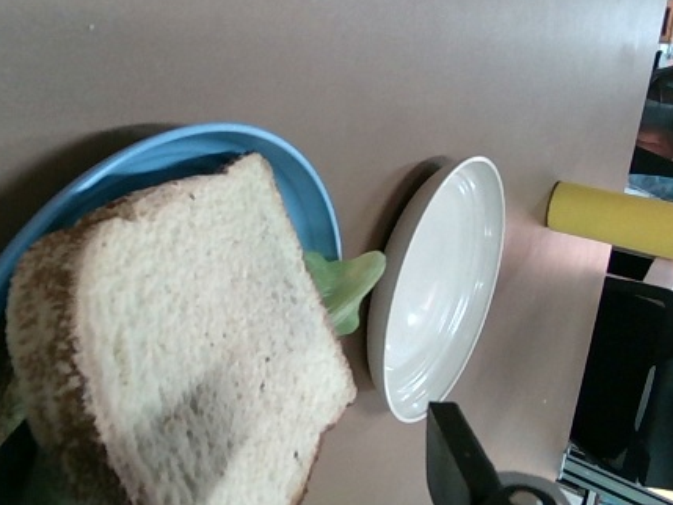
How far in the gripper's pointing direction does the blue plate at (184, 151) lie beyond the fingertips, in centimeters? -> About 5.8 centimeters
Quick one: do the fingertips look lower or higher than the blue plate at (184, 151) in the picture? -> Lower
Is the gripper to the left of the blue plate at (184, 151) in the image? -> No
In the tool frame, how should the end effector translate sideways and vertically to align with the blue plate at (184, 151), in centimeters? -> 2.7 centimeters to the left; 7.1 centimeters up
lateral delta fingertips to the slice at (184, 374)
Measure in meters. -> 0.017 meters to the left
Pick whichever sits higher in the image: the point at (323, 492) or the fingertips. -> The fingertips
